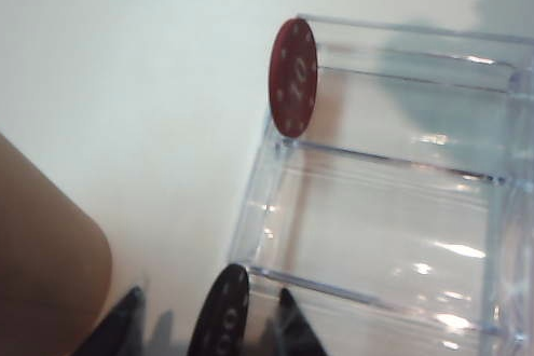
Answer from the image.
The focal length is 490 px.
(1) Suppose someone mistakenly exchanged the positions of the tan paper cup and the red chip at <293, 67>. Would the tan paper cup end up on the left or right of the red chip at <293, 67> from this camera's view?
Solution: right
(2) To tow the tan paper cup further from the centre of the photo, which side of it should the rope be tied to, right or left?
Solution: left
(3) If you ran a tape measure from the lens to each object, which of the red chip at <293, 67> or the tan paper cup would give the larger reading?
Solution: the red chip
(4) Would it be accurate to say the red chip at <293, 67> is farther from the camera than the tan paper cup?
Solution: yes
(5) If pixel rows were numbered from the bottom of the photo upward, which of the tan paper cup or the red chip at <293, 67> would sit on a higher-numbered row?
Solution: the red chip
